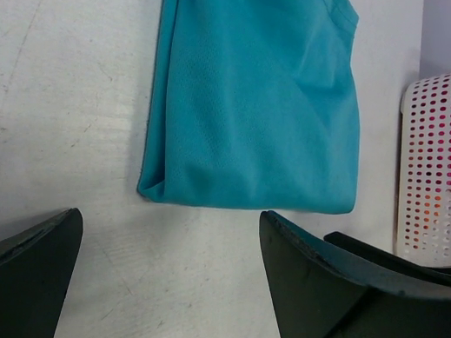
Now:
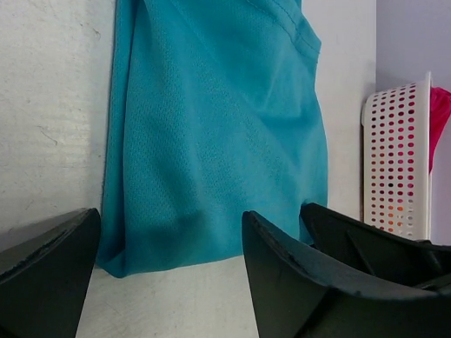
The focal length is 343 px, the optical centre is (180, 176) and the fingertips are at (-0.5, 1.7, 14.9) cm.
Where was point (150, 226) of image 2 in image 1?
[188, 160]
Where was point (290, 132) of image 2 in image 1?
[323, 99]
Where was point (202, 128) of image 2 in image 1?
[237, 79]
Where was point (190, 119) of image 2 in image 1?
[227, 68]
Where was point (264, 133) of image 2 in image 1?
[297, 93]
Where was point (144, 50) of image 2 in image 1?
[189, 5]
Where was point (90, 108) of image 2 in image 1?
[140, 53]
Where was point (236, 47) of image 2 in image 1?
[273, 11]
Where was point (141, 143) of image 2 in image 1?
[182, 86]
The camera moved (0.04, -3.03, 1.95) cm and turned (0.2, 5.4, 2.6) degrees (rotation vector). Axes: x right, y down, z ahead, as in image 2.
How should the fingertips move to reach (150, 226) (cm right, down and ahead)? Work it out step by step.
Same point in image 1: (188, 160)
Lens distortion: small
Corrected for the turn = (188, 160) rotated by (-0.2, -5.4, -2.6) degrees = (155, 162)
Parallax in y = 162 - 226 = -64 px
Pixels from centre = 162 - 176 = -14 px
Depth = (focal length * move down - pixels from centre * move ahead) / parallax = (343 * (-3.03) - (-14) * 1.95) / (-64) = (-1039.29 - (-27.3)) / (-64) = -1011.99 / (-64) = 15.8 cm
Right of the camera = (x - centre x) * depth / focal length = (150 - 180) * 15.8 / 343 = -1.4 cm
Down from the camera = (y - centre y) * depth / focal length = (226 - 176) * 15.8 / 343 = 2.3 cm
From the fingertips = (right, down, depth) - fingertips = (-1.4, 2.3, 15.8) - (-0.5, 1.7, 14.9) = (-0.9, 0.6, 0.9) cm
Between the fingers? maybe
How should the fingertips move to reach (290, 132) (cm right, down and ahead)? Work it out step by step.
Same point in image 1: (323, 99)
Lens distortion: small
Corrected for the turn = (323, 99) rotated by (-0.2, -5.4, -2.6) degrees = (283, 97)
Parallax in y = 97 - 132 = -35 px
Pixels from centre = 97 - 176 = -79 px
Depth = (focal length * move down - pixels from centre * move ahead) / parallax = (343 * (-3.03) - (-79) * 1.95) / (-35) = (-1039.29 - (-154.05)) / (-35) = -885.24 / (-35) = 25.3 cm
Right of the camera = (x - centre x) * depth / focal length = (290 - 180) * 25.3 / 343 = 8.1 cm
Down from the camera = (y - centre y) * depth / focal length = (132 - 176) * 25.3 / 343 = -3.2 cm
From the fingertips = (right, down, depth) - fingertips = (8.1, -3.2, 25.3) - (-0.5, 1.7, 14.9) = (8.6, -4.9, 10.4) cm
Between the fingers? no
